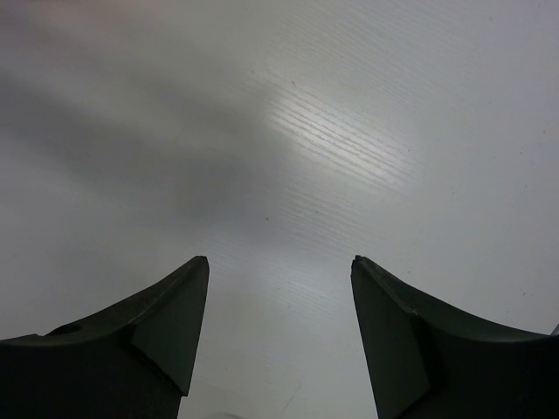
Estimate the camera's range to the spot at pixel (322, 111). 26.3cm.
Is it more than 70cm from the camera to the spot at pixel (42, 306)? Reply YES or NO. NO.
From the camera, how far is the spot at pixel (460, 145)? 27.9cm.
